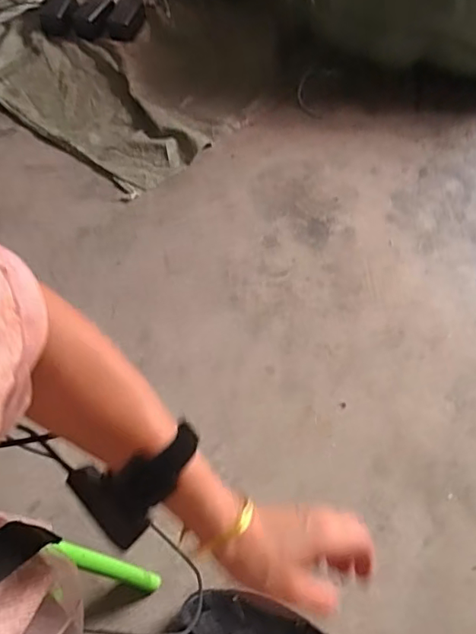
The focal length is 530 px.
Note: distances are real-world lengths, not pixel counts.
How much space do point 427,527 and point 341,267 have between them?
504mm

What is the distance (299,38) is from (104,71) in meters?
0.481

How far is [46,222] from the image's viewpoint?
114.9 cm

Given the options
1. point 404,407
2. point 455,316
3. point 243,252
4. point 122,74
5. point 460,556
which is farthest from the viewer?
point 122,74

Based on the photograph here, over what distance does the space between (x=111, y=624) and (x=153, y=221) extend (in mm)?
721

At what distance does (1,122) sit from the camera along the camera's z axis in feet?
4.409

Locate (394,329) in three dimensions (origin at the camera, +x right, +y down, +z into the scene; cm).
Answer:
(28.9, 2.6, 94.7)

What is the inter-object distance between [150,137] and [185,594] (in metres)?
0.945

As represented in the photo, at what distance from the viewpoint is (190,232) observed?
109.7 centimetres

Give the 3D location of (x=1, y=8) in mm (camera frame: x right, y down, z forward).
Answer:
(-620, -814, 1577)

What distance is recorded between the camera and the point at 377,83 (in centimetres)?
133.2

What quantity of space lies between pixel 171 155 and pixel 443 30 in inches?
26.19

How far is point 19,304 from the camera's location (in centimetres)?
31.6

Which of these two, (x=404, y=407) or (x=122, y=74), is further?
(x=122, y=74)

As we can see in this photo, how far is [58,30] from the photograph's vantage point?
1.512 meters

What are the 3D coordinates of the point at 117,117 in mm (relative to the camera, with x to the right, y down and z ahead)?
(-268, -452, 1305)

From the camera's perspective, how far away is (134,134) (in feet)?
4.113

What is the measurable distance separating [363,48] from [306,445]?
957 millimetres

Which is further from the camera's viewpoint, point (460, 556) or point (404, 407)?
point (404, 407)

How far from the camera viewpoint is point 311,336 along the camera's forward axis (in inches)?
37.65

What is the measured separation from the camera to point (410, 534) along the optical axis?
2.508 ft

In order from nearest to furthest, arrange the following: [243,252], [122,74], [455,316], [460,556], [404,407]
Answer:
1. [460,556]
2. [404,407]
3. [455,316]
4. [243,252]
5. [122,74]

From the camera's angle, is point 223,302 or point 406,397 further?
point 223,302
